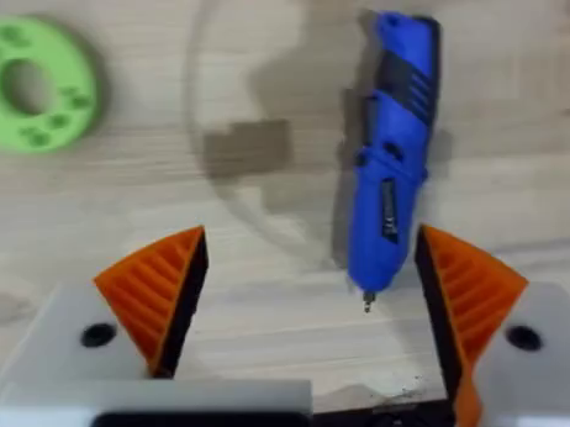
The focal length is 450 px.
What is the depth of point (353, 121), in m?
0.343
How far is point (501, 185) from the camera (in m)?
0.369
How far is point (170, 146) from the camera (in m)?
0.340
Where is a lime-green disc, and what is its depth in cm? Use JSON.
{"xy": [15, 38], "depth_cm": 29.2}
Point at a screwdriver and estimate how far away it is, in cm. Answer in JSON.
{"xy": [399, 109], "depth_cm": 30.6}
